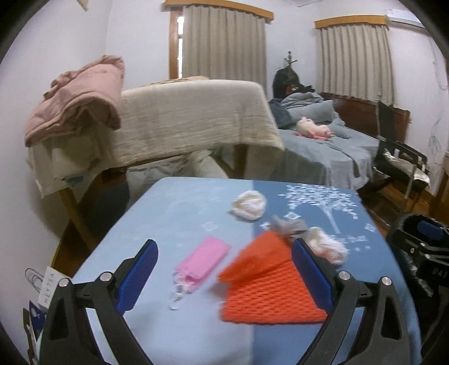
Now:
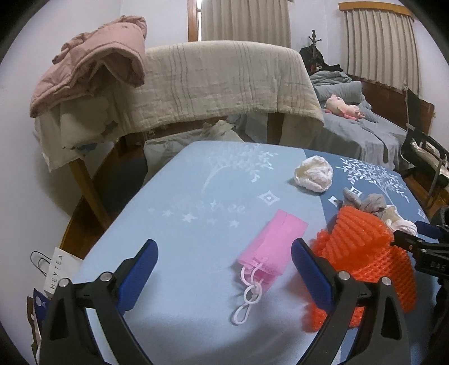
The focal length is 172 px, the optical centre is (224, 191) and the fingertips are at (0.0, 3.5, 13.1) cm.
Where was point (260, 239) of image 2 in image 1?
[191, 256]
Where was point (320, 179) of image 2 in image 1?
[251, 210]
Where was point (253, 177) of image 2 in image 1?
[201, 209]
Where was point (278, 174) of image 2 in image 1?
[223, 206]
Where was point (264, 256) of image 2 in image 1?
[191, 267]
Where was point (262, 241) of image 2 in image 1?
[192, 257]
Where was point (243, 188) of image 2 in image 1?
[191, 219]
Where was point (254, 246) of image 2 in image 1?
[186, 260]
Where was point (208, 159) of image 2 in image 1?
[171, 194]
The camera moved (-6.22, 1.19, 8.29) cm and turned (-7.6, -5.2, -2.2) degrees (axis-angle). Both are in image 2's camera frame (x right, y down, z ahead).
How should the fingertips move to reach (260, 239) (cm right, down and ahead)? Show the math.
In image 1: (191, 256)
Lens distortion: too large to triangulate
Depth ≈ 15.6 cm
Right of the camera ≈ 3.4 cm
Down from the camera ≈ 4.6 cm
From the fingertips = (right, down, depth) − fingertips = (3.4, 4.6, 15.6) − (0.0, 3.5, 13.1) = (3.4, 1.1, 2.5) cm
Between the fingers? no
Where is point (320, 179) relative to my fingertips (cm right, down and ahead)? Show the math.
In image 1: (251, 210)
Lens distortion: too large to triangulate
Depth ≈ 22.1 cm
Right of the camera ≈ 13.9 cm
Down from the camera ≈ -1.7 cm
From the fingertips = (right, down, depth) − fingertips = (13.9, -1.7, 22.1) − (0.0, 3.5, 13.1) = (13.9, -5.2, 9.0) cm
Between the fingers? no
